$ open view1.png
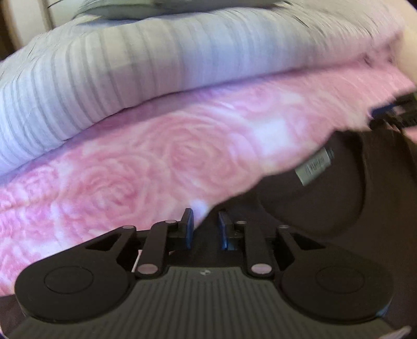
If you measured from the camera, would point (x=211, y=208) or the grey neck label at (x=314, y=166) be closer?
Point (x=211, y=208).
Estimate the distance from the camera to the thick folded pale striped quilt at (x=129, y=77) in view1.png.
178 mm.
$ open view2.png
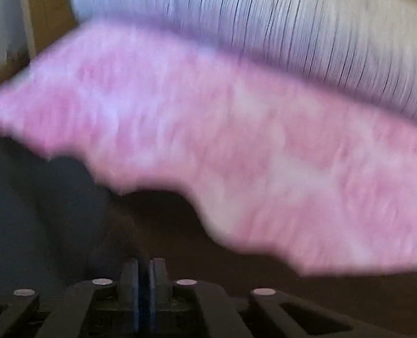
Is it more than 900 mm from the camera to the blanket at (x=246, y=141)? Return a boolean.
False
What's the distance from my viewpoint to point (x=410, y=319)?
245 mm.
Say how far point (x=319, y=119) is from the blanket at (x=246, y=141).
119 mm.
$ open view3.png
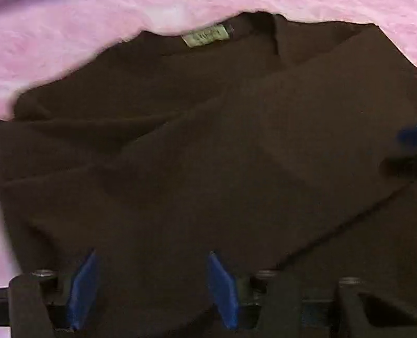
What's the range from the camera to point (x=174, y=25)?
396 mm.
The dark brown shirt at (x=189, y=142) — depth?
266 mm.
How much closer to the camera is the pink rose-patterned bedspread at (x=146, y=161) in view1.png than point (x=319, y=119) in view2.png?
253 mm.
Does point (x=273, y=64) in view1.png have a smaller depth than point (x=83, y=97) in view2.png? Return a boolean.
True
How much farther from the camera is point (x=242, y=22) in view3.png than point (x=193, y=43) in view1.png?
225 mm.
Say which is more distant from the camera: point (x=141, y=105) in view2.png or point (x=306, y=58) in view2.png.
Point (x=306, y=58) in view2.png.
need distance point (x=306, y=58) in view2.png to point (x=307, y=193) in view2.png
255 mm.
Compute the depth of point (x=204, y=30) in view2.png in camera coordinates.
518 mm.
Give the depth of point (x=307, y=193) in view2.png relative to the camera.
332 mm.
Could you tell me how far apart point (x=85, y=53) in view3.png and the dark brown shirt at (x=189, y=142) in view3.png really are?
156 mm.
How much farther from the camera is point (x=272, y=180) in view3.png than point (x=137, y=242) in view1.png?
174 mm.
